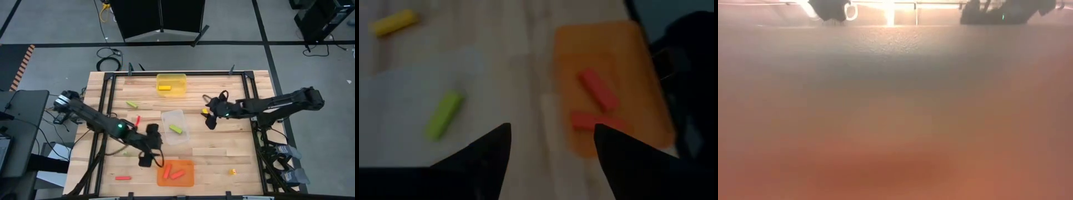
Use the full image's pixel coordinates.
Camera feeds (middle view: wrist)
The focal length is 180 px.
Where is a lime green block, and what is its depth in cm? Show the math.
Location: (444, 114)
Opposite edges: (429, 138), (457, 92)
Span in the image = sqrt((457 - 429)^2 + (138 - 92)^2) = 54 px
Real span: about 7.8 cm
Distance from the camera = focal length * real span / span in the image = 180 * 7.8 / 54 = 26.0 cm
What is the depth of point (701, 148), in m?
0.273
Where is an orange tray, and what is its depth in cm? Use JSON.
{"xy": [620, 67], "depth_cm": 30.2}
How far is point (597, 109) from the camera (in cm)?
28.6
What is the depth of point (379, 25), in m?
0.311
